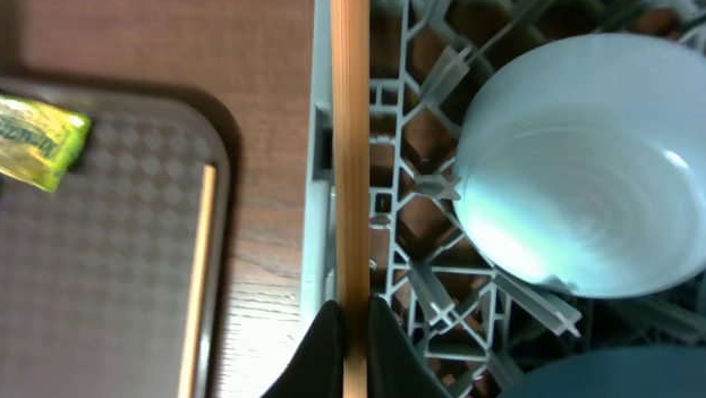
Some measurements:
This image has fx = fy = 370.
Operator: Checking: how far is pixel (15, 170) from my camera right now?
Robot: about 23.3 cm
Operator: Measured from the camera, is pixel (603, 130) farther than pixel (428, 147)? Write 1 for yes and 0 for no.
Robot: 0
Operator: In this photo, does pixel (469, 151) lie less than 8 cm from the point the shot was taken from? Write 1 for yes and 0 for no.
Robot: 0
